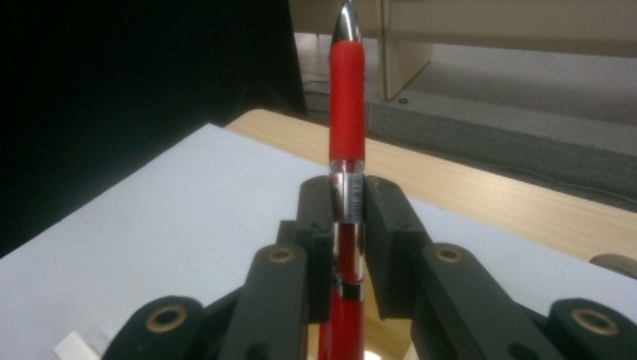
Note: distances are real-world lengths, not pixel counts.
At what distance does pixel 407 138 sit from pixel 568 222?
125.8 cm

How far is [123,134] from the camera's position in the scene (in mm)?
790

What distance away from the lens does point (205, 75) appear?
0.968 m

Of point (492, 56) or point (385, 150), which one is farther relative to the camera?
point (492, 56)

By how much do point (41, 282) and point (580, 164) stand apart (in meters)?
1.584

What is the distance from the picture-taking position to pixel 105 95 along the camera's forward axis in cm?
73.8

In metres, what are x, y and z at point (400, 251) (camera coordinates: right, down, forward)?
(0.018, 0.015, 0.070)

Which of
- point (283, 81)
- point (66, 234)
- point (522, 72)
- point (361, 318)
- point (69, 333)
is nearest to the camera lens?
point (361, 318)

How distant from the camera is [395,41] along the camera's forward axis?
65.47 inches

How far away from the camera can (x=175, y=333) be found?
0.053m

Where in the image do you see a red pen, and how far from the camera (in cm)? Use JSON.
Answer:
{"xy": [347, 128], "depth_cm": 8.5}

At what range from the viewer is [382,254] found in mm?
74

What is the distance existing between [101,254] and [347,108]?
385 millimetres

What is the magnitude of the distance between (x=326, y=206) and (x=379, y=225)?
1.4 centimetres

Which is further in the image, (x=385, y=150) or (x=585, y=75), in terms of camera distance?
(x=585, y=75)

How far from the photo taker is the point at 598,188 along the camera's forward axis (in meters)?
1.143

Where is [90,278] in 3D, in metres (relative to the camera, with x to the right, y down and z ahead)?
(-0.237, 0.103, 0.338)

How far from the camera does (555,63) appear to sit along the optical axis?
1.821 meters
